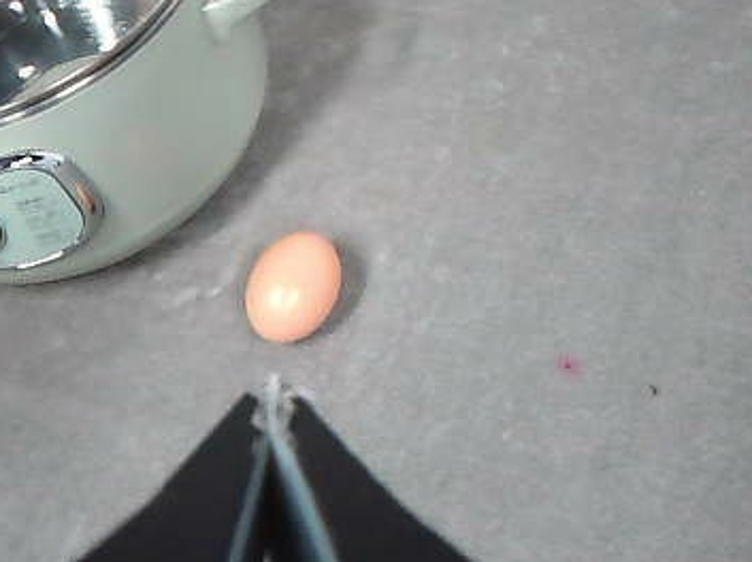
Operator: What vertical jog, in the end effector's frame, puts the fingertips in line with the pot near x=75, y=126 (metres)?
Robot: down: 0.038 metres
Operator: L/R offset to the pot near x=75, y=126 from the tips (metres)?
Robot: left: 0.090 metres
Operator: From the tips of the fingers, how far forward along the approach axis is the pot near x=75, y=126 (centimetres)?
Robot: approx. 29.4 centimetres
